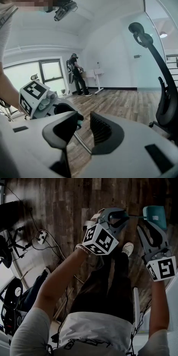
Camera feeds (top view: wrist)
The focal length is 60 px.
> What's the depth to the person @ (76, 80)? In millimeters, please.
2283 mm
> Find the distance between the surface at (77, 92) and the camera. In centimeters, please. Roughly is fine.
240 cm
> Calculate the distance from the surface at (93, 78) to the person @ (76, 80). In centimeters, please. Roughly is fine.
81 cm
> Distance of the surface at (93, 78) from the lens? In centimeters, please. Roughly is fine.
266 cm
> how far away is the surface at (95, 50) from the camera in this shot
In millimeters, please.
2051 mm
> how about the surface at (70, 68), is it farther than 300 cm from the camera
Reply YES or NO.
NO
